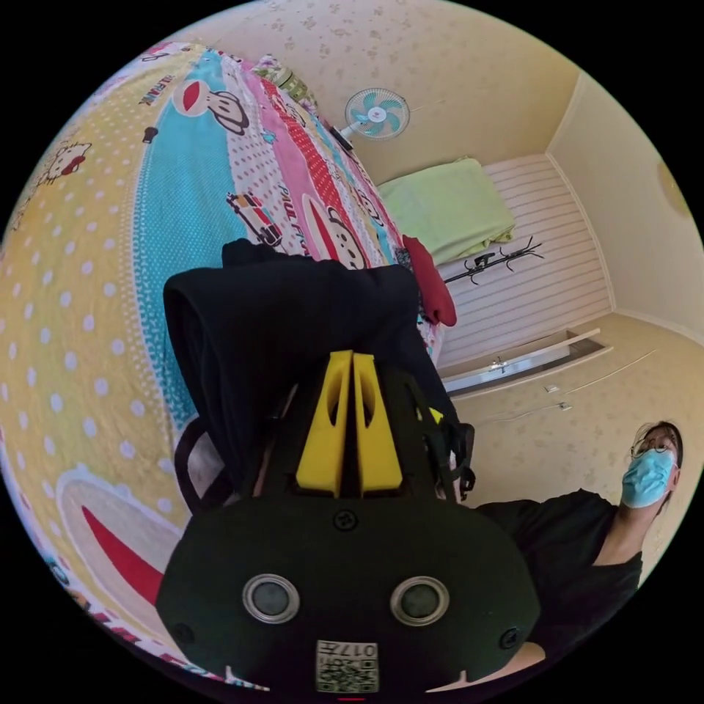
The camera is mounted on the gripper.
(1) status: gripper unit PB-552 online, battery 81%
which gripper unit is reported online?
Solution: The gripper unit reported online is PB-552.
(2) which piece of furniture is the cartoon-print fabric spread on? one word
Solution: Bed
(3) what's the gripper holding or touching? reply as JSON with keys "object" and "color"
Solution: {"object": "folded cloth or garment", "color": "black"}
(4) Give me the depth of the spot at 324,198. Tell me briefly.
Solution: Maybe 0.32 m.
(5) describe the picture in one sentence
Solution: A fisheye view of a bedroom shows a gripper with yellow fingers at a dark garment on a colorful cartoon-print bedspread, with a fan, a coat rack and a masked person in the room.
